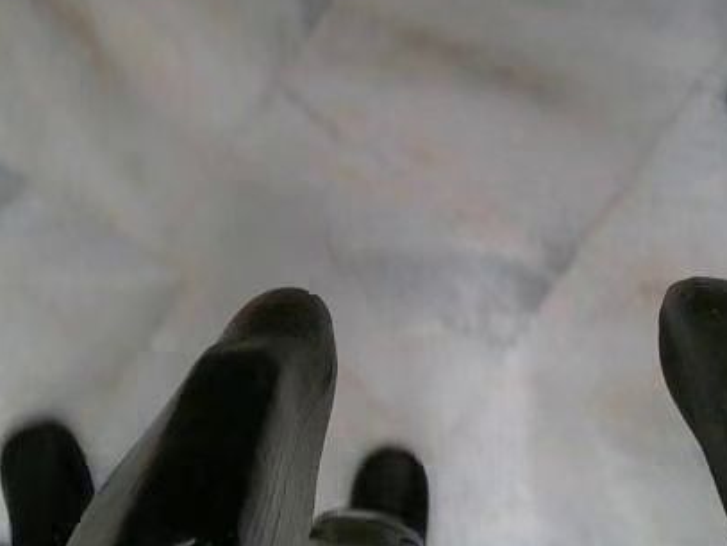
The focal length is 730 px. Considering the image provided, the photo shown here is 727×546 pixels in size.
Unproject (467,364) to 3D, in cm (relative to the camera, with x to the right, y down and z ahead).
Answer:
(9.6, 8.5, 65.6)

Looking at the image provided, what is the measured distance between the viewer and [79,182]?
2.280ft

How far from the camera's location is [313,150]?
0.684 m

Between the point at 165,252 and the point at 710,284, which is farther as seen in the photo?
the point at 165,252

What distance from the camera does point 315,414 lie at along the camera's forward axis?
0.290 feet

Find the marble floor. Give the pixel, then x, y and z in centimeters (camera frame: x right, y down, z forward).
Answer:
(442, 106), at (7.6, -15.9, 68.1)

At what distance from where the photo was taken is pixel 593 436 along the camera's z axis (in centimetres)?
64.4

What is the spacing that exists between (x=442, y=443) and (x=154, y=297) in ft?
0.968

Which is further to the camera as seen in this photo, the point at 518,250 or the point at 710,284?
the point at 518,250

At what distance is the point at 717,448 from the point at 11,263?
0.710 metres

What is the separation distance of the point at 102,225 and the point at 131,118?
10.5 centimetres

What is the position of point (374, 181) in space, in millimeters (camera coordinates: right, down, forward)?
(11, -86, 677)

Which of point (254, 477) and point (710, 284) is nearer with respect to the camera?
point (254, 477)

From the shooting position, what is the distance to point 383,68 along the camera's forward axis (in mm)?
688

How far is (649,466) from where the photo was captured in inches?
25.12

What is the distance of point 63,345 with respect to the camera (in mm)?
679

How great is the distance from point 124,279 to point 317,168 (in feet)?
0.670

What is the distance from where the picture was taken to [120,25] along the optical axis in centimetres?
71.2
